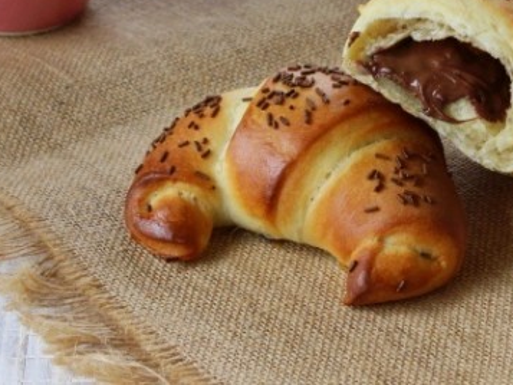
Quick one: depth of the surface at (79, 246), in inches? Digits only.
28.5
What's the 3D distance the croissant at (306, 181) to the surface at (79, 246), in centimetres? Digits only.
8.0
